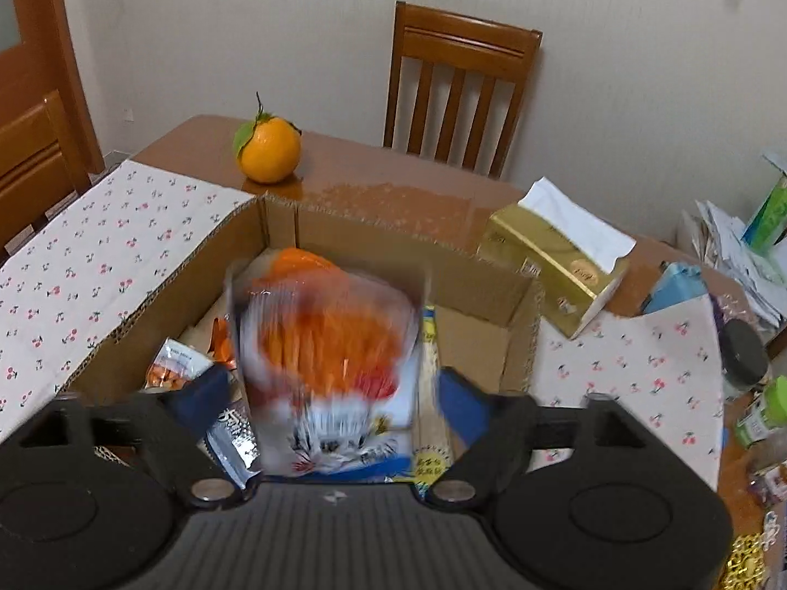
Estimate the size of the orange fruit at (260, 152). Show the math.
True span ~ 8.1 cm
Opposite edges: (244, 174), (286, 121)
Span in pixels = sqrt((286 - 244)**2 + (174 - 121)**2) = 68 px
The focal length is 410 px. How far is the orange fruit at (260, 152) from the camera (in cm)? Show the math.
Depth = focal length * true span / span in pixels = 410 * 8.1 / 68 = 48.8 cm
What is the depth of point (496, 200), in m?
0.489
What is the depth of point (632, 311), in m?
0.359
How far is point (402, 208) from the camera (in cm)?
46.7
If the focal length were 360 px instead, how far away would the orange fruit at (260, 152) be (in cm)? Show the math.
Depth = focal length * true span / span in pixels = 360 * 8.1 / 68 = 42.9 cm
